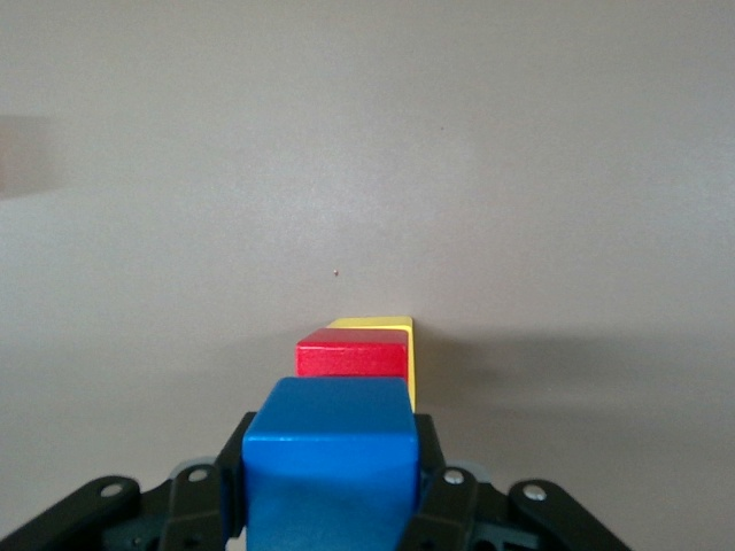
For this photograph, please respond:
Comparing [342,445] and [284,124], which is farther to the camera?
[284,124]

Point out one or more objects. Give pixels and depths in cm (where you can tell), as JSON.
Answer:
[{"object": "blue block", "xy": [331, 465], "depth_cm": 12.4}, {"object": "yellow block", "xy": [377, 323]}, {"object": "red block", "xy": [350, 352], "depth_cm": 17.8}]

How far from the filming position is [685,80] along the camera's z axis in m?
0.27

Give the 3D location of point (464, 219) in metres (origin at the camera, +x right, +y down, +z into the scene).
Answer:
(0.060, -0.037, 0.286)

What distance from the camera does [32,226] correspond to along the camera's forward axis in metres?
0.31

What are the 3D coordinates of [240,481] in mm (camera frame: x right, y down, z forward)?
(-37, 57, 124)

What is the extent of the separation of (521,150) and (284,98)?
15.9cm

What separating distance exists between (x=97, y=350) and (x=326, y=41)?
0.871ft

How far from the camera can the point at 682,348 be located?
27.5 cm

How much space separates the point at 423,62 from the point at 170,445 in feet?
1.02

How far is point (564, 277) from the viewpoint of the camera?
11.04 inches

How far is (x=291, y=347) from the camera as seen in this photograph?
0.30m

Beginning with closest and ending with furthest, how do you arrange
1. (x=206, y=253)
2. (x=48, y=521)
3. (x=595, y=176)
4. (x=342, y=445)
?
1. (x=48, y=521)
2. (x=342, y=445)
3. (x=595, y=176)
4. (x=206, y=253)

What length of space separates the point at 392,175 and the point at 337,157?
3.8cm

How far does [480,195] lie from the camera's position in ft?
0.93

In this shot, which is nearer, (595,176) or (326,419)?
(326,419)

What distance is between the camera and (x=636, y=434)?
27.8cm

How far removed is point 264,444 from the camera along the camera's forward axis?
12.4 centimetres
